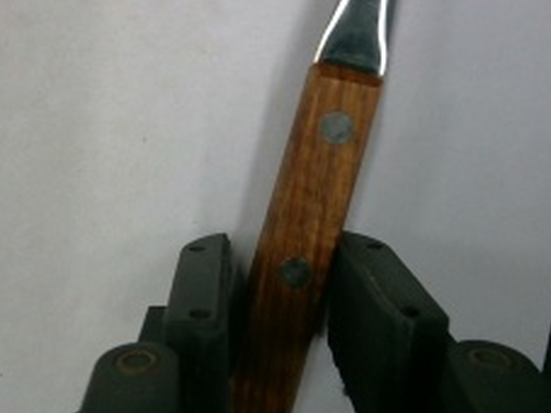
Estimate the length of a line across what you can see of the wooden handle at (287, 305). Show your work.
Actual size ≈ 1.2 cm
Edges: (251, 295), (318, 314)
Size in the image = √((318 - 251)² + (314 - 295)²) = 70 px
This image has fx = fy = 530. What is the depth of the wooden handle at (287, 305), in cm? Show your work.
Distance from the camera = focal length × actual size / size in the image = 530 × 1.2 / 70 = 9.1 cm
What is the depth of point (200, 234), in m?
0.105
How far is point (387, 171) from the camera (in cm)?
10.4
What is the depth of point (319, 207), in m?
0.087
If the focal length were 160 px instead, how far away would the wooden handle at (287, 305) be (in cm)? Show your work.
Distance from the camera = focal length × actual size / size in the image = 160 × 1.2 / 70 = 2.7 cm
